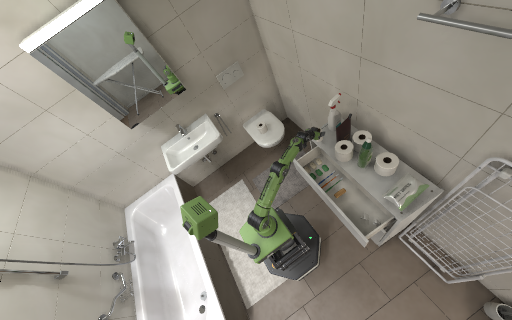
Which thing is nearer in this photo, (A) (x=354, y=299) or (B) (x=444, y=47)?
(B) (x=444, y=47)

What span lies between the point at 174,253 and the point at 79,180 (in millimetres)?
1217

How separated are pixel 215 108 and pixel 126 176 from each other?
120.4 cm

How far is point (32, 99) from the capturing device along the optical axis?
140.3 cm

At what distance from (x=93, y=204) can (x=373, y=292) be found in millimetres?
2713

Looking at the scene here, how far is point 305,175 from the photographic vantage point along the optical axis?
4.985ft

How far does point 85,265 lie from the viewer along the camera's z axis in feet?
5.32

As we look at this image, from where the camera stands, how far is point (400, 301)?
4.921 feet

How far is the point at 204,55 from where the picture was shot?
1.77 m

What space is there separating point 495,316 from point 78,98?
3205mm

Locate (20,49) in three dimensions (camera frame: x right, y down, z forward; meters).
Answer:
(-1.445, -0.678, 1.232)

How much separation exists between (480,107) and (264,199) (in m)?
0.96

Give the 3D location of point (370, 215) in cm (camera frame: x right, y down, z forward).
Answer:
(76.1, 36.9, 133.4)

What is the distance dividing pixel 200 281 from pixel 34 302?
46.73 inches

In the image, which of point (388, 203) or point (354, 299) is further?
point (354, 299)

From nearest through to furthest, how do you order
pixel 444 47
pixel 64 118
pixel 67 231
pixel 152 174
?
pixel 444 47 → pixel 64 118 → pixel 67 231 → pixel 152 174

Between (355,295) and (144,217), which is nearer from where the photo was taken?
(355,295)

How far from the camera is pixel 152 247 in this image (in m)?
2.25

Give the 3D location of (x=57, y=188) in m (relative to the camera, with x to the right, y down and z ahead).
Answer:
(-1.821, 0.261, 1.842)

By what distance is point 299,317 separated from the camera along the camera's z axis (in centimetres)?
166.2

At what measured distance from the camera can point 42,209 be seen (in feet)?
5.29

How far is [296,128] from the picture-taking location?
8.741 ft

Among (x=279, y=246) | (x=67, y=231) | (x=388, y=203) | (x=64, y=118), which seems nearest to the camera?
(x=388, y=203)
